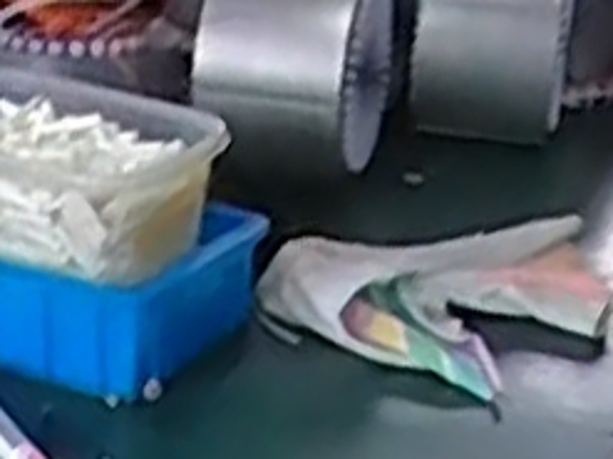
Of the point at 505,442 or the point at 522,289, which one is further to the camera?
the point at 522,289

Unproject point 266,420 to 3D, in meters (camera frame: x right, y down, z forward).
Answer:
(-0.019, 0.093, 0.766)

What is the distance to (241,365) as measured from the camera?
0.792 meters

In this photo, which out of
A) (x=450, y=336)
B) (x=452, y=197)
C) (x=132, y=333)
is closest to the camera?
(x=132, y=333)

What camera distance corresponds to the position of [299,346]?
2.694 ft

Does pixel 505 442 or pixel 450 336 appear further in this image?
pixel 450 336

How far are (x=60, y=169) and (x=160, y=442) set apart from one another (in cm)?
14.3

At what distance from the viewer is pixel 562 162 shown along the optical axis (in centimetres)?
103.0

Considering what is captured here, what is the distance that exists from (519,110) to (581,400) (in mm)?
376

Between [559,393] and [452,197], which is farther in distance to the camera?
[452,197]

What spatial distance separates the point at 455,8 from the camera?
1094mm

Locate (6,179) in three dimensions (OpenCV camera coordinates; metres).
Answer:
(-0.149, -0.025, 0.777)

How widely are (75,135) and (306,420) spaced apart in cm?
20.0

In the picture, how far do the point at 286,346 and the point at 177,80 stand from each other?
21.3 cm

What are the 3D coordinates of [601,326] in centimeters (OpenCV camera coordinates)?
(16.4, 5.4, 87.7)

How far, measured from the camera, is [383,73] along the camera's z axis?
1.039m

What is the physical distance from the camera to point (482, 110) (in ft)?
3.820

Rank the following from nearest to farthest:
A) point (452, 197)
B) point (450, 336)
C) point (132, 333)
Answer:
point (132, 333)
point (450, 336)
point (452, 197)

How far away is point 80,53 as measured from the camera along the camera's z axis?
3.238 ft

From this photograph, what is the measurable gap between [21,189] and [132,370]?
0.346ft

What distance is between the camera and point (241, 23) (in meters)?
1.043

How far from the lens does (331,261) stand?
2.840 ft

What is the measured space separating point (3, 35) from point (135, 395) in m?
0.311
